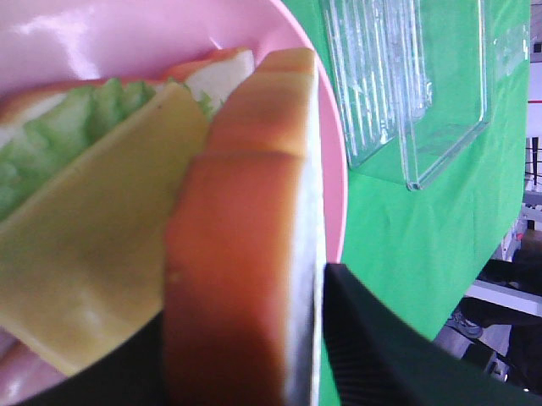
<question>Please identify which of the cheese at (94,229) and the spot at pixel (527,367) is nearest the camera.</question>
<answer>The cheese at (94,229)</answer>
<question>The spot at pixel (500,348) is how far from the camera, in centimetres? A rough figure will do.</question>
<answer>225 cm</answer>
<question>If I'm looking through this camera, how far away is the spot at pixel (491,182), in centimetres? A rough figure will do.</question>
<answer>48 cm</answer>
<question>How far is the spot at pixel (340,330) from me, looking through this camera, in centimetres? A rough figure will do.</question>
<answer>10 cm</answer>
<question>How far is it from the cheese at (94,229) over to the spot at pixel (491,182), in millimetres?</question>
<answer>475 mm</answer>
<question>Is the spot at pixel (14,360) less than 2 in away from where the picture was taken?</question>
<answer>No</answer>
